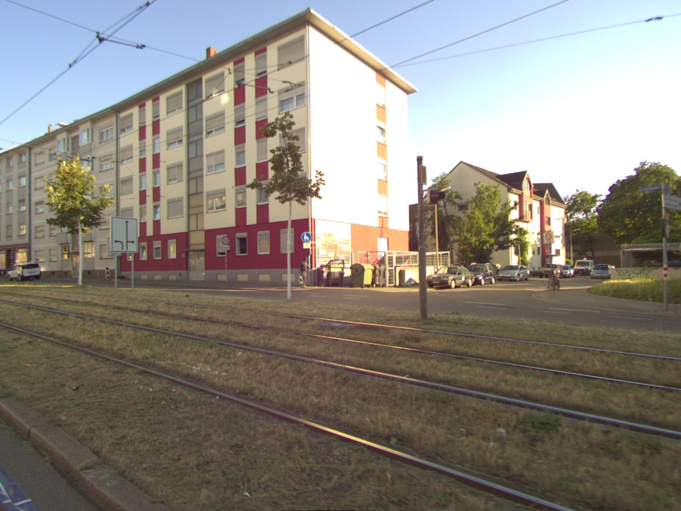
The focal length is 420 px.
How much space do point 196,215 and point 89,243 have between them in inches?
721

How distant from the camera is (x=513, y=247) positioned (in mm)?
53623

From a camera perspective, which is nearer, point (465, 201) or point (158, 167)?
point (158, 167)

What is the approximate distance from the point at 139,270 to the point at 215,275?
1029 centimetres

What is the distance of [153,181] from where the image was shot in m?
35.5

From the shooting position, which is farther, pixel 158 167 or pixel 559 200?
pixel 559 200

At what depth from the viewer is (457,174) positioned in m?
57.3

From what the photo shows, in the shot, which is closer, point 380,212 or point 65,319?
point 65,319

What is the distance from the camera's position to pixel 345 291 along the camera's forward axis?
74.1 feet

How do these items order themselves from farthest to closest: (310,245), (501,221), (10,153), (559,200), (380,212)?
(559,200), (10,153), (501,221), (380,212), (310,245)

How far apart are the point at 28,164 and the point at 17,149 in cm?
276

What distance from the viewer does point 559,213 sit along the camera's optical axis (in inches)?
2657

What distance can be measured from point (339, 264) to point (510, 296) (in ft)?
34.2

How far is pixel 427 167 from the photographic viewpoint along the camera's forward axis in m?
9.07

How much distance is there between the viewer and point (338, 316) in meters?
9.28

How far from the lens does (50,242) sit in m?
46.0

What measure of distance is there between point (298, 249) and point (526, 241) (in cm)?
3818

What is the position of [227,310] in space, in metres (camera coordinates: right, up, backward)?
(-2.91, -1.36, -10.80)

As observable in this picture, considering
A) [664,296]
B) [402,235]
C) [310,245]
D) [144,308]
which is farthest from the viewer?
[402,235]

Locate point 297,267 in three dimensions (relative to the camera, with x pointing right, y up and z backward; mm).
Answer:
(-2494, -655, -24633)

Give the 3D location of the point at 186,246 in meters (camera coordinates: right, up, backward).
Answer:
(-12.05, 0.69, -32.69)

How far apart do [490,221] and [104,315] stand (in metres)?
36.6

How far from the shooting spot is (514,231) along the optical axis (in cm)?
4527
